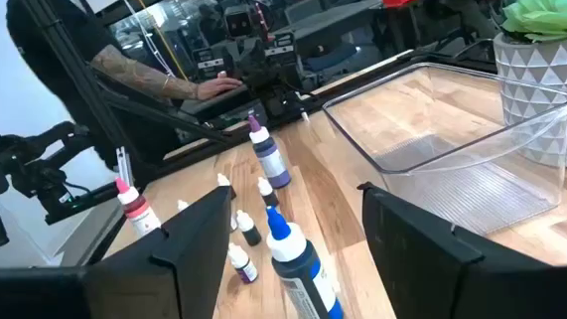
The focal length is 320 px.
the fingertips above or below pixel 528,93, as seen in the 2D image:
Below
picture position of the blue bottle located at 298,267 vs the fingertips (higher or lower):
Lower
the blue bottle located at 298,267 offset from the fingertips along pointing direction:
0.092m
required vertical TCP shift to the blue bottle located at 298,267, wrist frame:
Down by 0.112m
